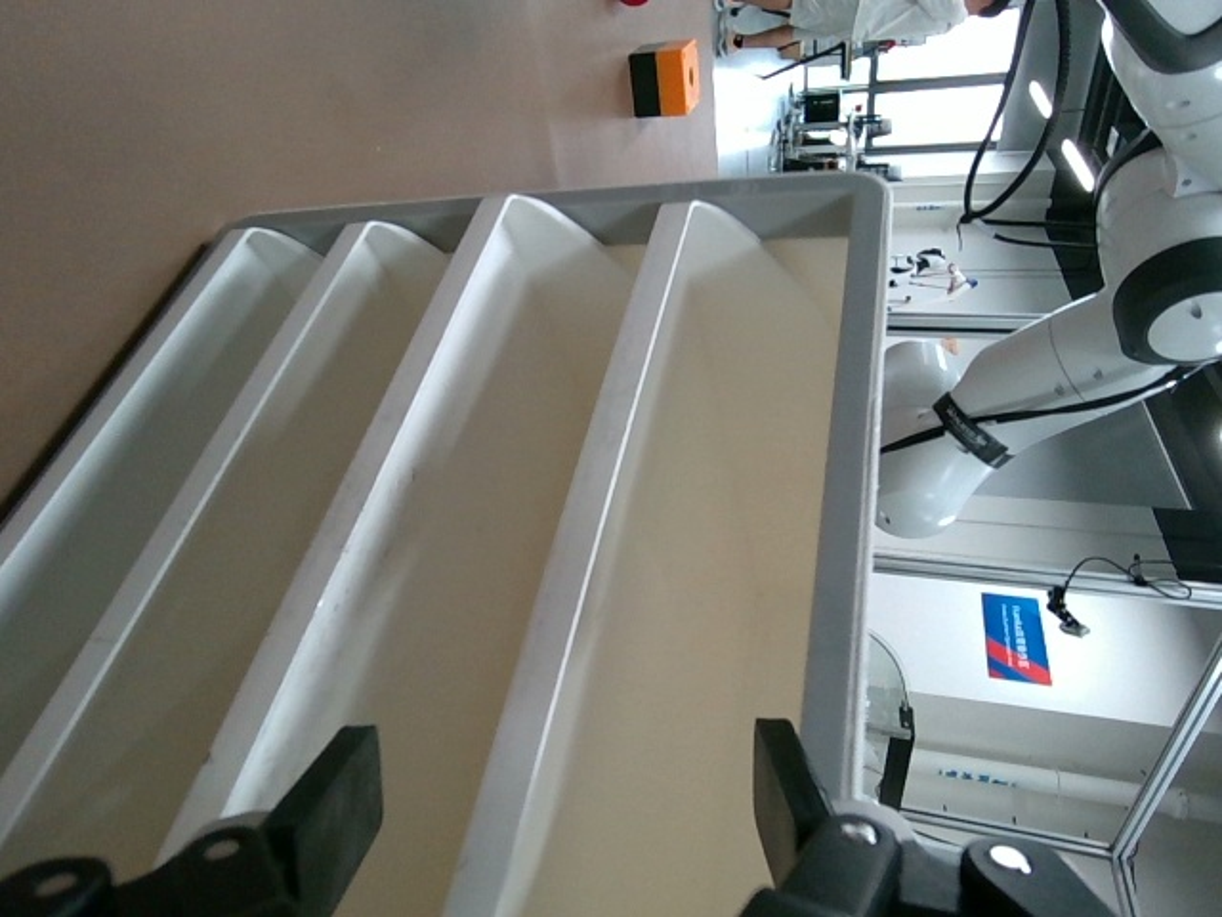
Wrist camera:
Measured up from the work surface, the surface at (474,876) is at 21 cm.
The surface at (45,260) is 0 cm above the work surface.
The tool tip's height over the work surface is 22 cm.
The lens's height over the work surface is 28 cm.
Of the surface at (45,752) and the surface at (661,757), the surface at (45,752) is lower.
